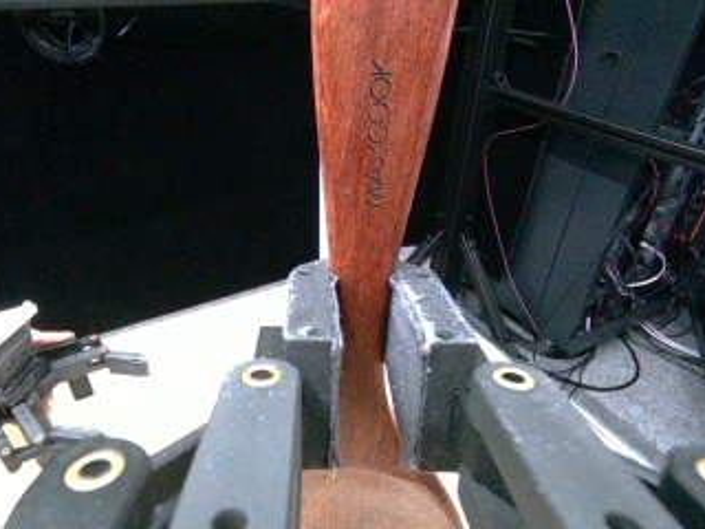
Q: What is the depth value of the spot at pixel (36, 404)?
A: 36.4 cm
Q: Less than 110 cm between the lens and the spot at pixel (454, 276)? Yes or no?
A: No
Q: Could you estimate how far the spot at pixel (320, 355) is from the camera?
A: 7.3 cm
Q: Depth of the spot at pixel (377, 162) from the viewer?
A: 7.6 cm
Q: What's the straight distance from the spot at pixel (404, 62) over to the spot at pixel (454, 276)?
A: 154.0 cm
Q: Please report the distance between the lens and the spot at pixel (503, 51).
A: 117.0 cm
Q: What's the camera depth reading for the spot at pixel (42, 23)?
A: 76.8 cm
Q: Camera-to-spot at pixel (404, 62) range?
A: 7.0 cm
